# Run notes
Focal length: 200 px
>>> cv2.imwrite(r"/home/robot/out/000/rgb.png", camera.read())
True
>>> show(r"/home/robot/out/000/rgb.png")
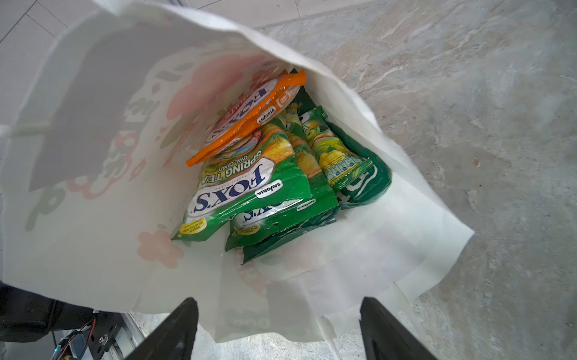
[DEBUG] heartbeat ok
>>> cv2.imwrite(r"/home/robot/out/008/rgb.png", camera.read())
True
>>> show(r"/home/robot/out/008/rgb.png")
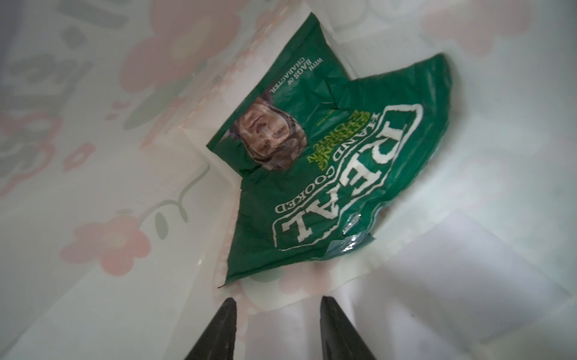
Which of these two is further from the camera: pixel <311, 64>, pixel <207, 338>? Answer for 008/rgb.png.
Farther: pixel <311, 64>

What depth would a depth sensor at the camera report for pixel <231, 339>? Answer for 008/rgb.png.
About 80 millimeters.

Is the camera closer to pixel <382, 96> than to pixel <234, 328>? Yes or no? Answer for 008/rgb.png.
no

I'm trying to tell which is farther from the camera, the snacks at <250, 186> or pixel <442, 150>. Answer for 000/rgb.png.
Pixel <442, 150>, it's more distant.

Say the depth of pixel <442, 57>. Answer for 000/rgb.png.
298 millimeters or so.

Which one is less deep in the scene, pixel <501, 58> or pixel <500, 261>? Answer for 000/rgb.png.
Pixel <500, 261> is nearer.

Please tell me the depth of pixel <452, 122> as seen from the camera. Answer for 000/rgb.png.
The camera is 259 millimeters from pixel <452, 122>.

